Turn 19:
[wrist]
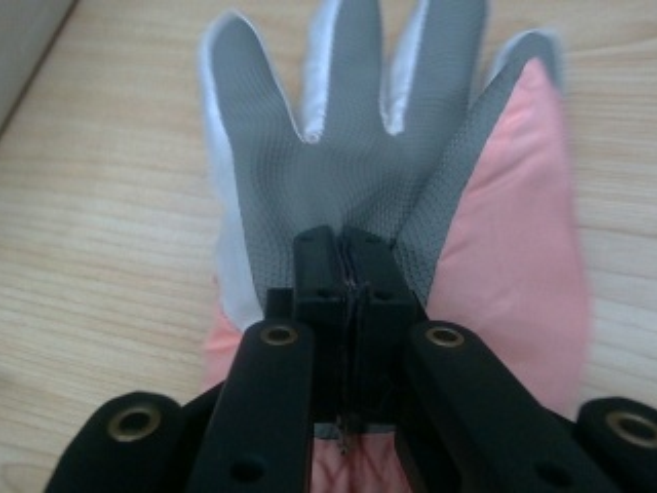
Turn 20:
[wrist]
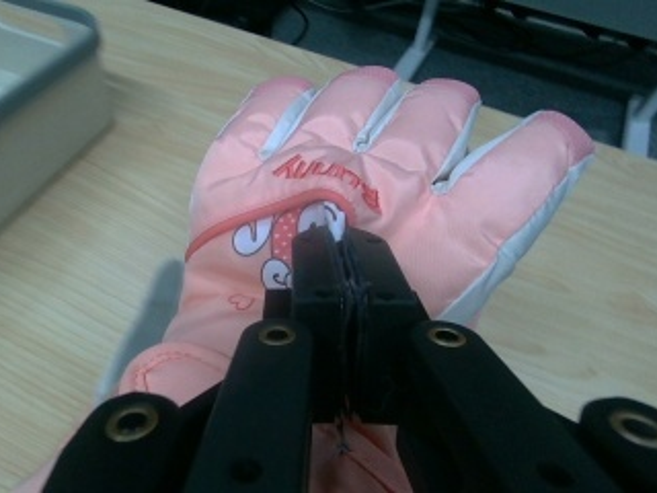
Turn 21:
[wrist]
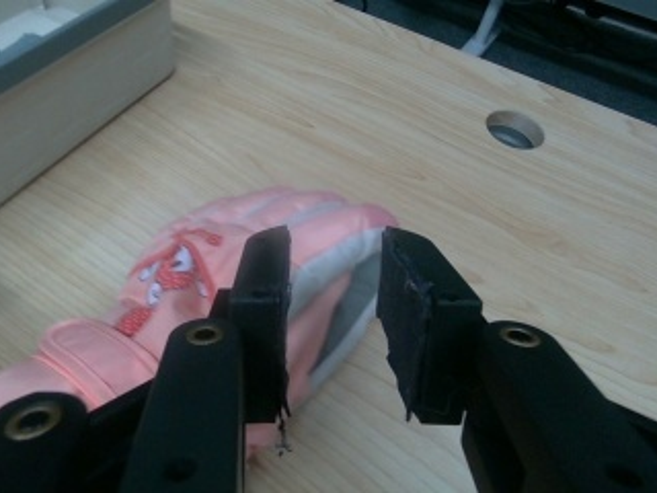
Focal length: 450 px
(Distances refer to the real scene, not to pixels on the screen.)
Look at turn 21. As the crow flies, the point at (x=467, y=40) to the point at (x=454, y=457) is 163.8 cm.
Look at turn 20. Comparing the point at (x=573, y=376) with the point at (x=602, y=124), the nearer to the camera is the point at (x=573, y=376).
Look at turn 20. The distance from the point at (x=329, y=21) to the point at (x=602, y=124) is 102.1 cm.
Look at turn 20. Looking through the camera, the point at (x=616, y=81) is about 166.6 cm away.
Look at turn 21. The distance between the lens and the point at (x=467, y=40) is 158.8 cm.
